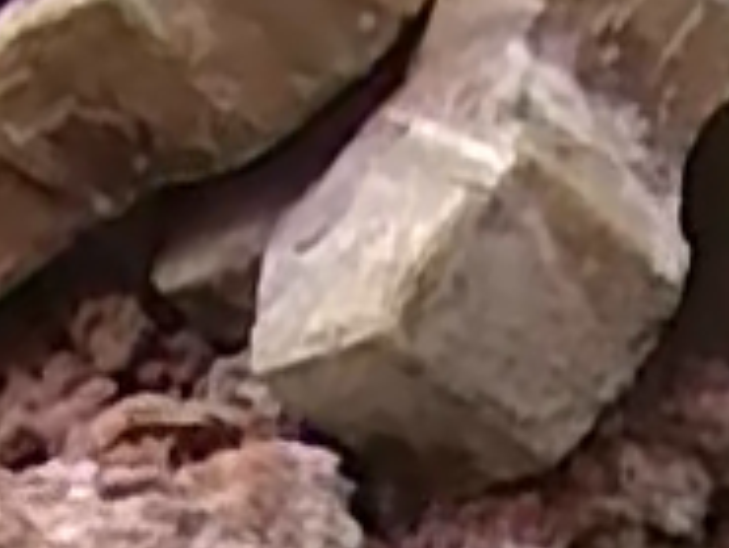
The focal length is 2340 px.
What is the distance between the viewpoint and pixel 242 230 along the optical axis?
0.652 meters

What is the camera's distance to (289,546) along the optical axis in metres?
0.548

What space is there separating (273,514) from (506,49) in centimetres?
13.9

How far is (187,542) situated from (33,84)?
178mm

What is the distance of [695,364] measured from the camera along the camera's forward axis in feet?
2.188

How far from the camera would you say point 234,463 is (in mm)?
565

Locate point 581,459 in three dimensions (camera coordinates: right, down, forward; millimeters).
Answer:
(54, 46, 587)

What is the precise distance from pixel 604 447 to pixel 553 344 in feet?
0.132

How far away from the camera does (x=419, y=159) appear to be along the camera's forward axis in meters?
0.601

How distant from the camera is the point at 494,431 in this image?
1.872ft

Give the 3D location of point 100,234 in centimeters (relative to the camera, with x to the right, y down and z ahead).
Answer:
(-7.8, -1.2, 68.8)

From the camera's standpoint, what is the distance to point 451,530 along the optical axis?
599mm

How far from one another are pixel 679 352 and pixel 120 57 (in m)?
0.179

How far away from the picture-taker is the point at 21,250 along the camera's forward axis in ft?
2.259

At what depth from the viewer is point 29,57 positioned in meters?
0.660

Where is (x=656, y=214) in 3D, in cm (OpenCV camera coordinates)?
(7.2, -1.5, 58.5)
